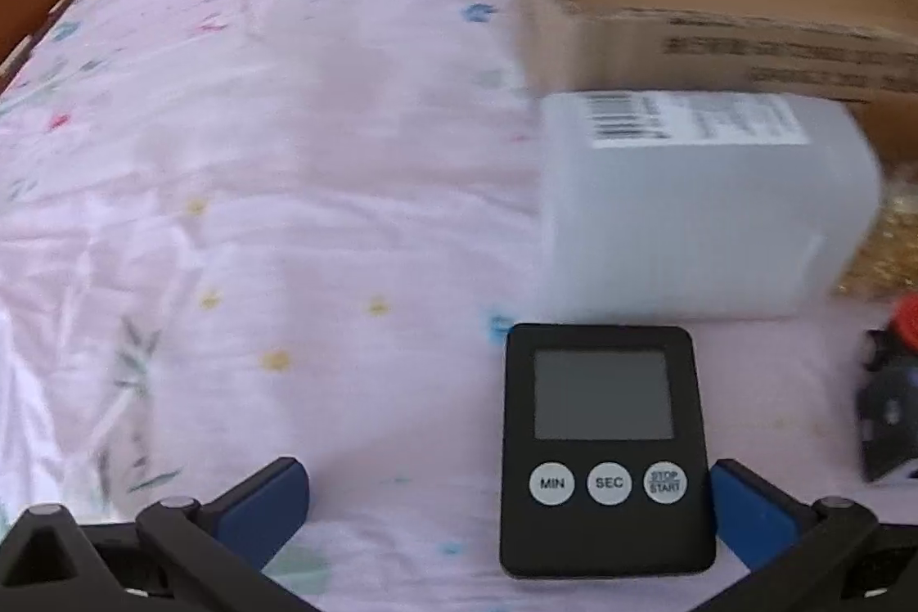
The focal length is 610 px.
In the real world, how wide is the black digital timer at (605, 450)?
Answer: 5.1 centimeters.
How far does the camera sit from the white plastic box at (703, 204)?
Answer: 13.1 centimeters.
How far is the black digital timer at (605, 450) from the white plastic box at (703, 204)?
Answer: 6.3 centimeters.
